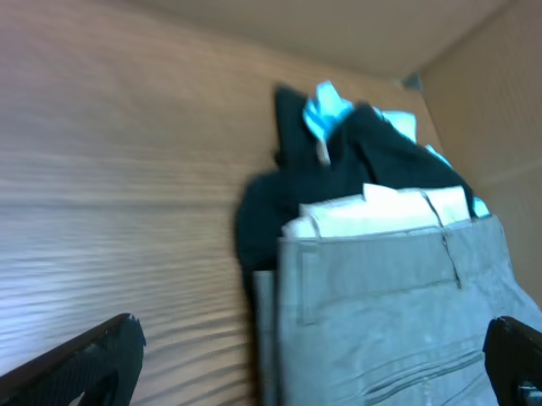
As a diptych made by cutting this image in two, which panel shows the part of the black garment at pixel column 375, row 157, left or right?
right
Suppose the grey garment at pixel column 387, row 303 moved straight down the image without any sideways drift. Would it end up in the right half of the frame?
yes
